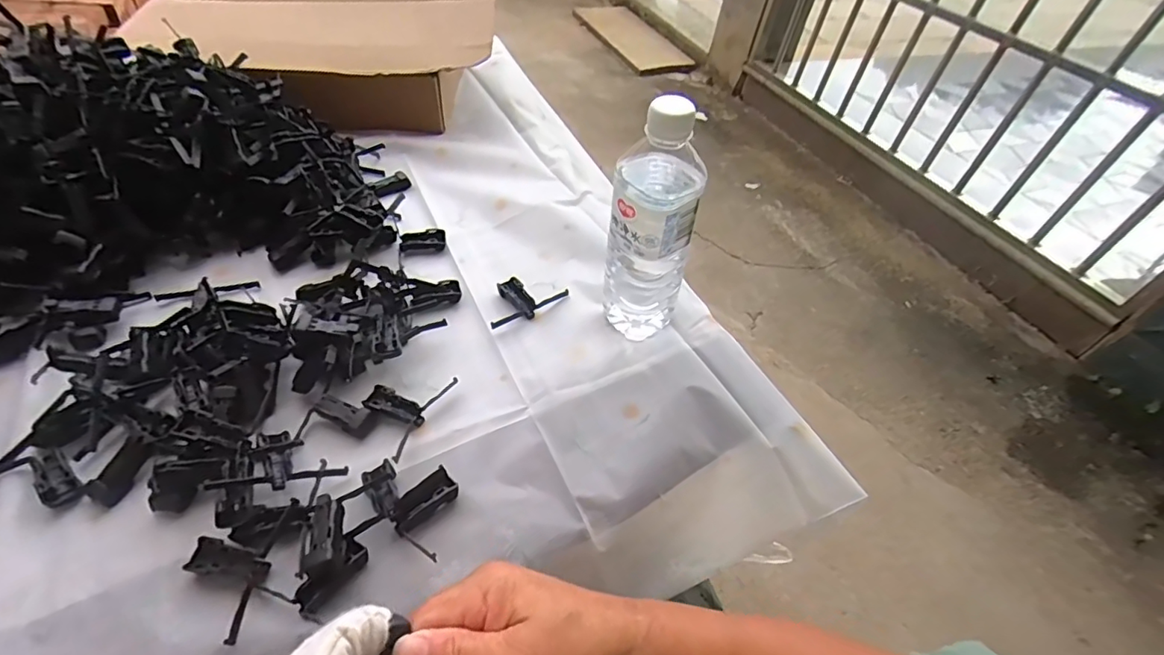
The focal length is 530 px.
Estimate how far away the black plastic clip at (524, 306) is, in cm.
51.4
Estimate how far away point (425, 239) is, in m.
0.552
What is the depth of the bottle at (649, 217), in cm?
43.3
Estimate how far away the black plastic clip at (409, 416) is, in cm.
42.3
